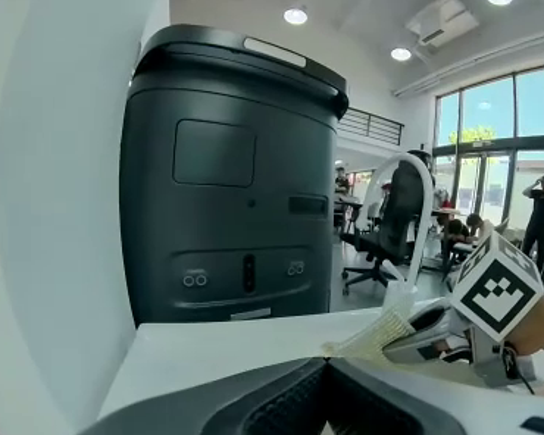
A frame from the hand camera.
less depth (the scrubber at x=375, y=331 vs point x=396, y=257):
scrubber at x=375, y=331
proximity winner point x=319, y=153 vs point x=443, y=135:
point x=319, y=153
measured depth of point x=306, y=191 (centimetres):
51.1
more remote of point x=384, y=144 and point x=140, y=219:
point x=384, y=144
